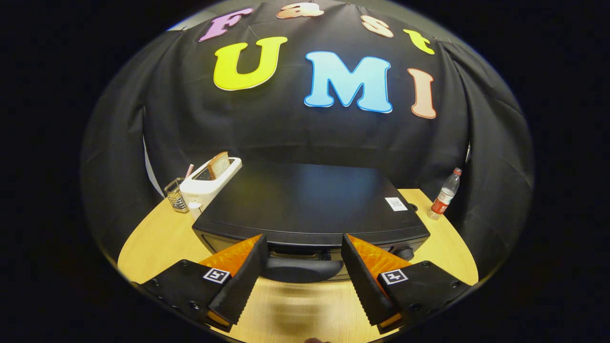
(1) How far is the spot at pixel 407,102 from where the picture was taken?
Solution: Roughly 0.503 meters.
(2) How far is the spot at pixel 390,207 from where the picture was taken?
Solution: Roughly 0.205 meters.
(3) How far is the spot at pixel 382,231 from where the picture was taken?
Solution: Roughly 0.161 meters.
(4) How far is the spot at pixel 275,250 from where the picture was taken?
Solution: Roughly 0.148 meters.
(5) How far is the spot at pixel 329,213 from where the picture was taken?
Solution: Roughly 0.193 meters.
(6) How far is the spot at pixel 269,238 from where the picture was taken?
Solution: Roughly 0.148 meters.
